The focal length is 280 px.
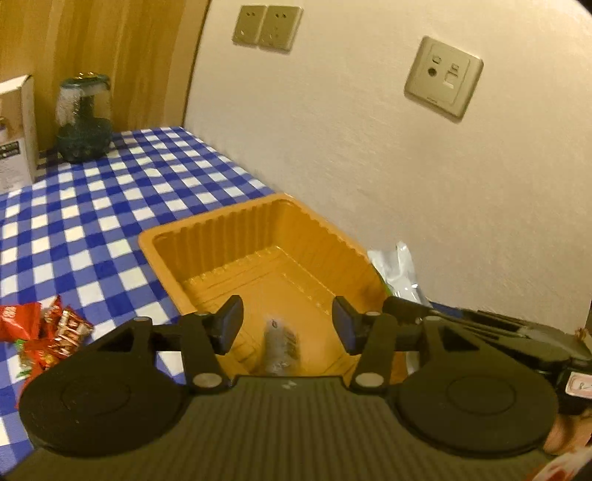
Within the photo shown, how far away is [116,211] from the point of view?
35.4 centimetres

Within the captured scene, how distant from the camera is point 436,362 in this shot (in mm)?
61

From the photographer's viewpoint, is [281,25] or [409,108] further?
[281,25]

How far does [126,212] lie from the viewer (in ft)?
1.181

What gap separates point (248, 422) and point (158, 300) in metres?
0.258

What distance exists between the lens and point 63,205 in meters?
0.325

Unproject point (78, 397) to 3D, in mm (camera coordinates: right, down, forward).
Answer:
(-51, 40, 43)

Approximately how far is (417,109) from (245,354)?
352mm

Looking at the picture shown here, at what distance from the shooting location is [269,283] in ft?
1.091

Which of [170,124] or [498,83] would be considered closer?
[498,83]

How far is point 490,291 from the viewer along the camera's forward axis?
0.296 meters

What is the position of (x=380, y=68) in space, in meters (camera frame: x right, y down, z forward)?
(0.127, -0.228, 0.316)

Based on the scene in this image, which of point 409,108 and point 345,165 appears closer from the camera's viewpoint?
point 409,108

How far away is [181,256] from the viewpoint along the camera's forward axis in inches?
11.13

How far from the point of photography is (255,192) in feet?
1.606

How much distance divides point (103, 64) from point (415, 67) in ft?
1.957

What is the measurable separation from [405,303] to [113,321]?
26.7cm

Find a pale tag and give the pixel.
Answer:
(579,385)
